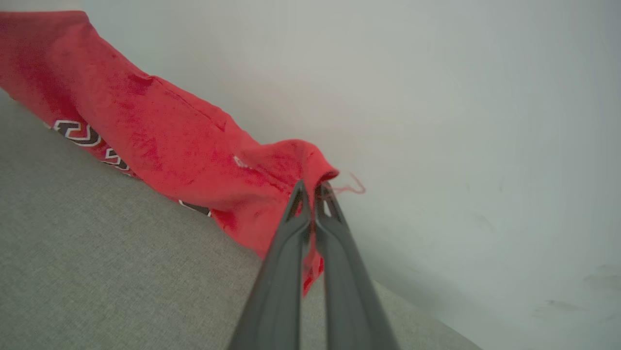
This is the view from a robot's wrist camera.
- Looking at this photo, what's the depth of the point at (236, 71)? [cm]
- I'd estimate 32.5 cm.
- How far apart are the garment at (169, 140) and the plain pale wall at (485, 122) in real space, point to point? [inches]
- That's roughly 12.2 in.
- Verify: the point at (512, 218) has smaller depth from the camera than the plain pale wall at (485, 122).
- no
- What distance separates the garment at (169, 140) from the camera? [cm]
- The depth is 21.3 cm.
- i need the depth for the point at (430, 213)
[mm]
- Roughly 335 mm from the viewpoint.
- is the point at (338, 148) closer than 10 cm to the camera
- no
